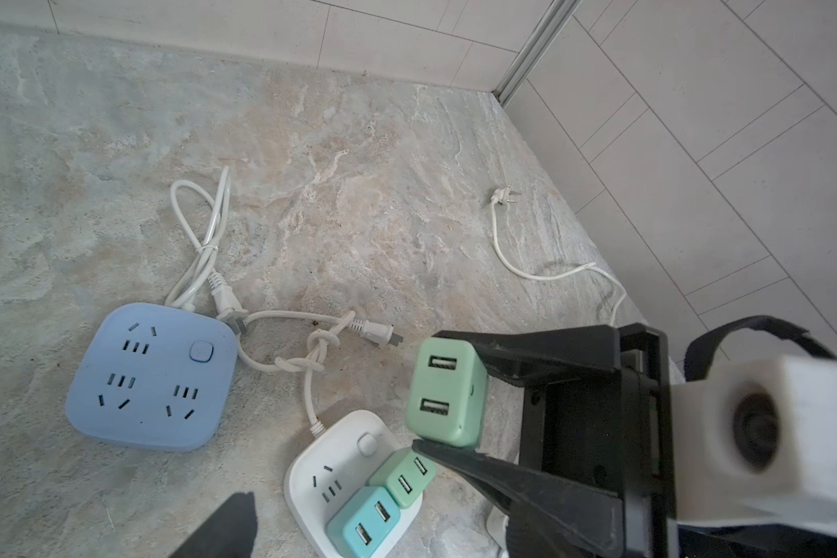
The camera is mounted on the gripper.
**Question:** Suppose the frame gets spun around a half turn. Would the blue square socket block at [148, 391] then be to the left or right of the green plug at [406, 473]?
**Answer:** Right

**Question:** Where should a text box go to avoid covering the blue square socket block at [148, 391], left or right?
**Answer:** Right

